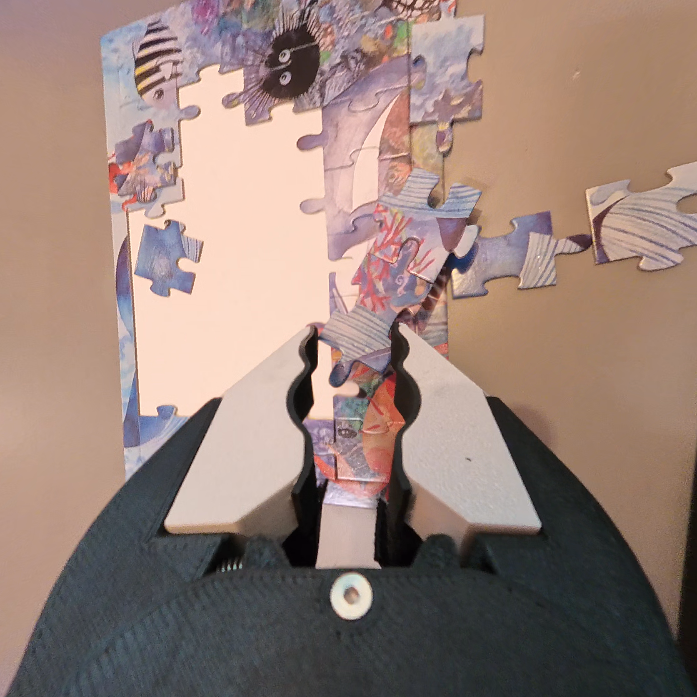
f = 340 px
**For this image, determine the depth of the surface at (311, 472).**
7.4 cm

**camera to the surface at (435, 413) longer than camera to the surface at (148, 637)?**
yes

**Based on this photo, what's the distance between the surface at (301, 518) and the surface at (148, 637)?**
3.4 cm

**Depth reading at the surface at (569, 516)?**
6.1 cm

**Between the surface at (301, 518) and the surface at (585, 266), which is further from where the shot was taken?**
the surface at (585, 266)

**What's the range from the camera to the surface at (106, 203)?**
23.7 cm

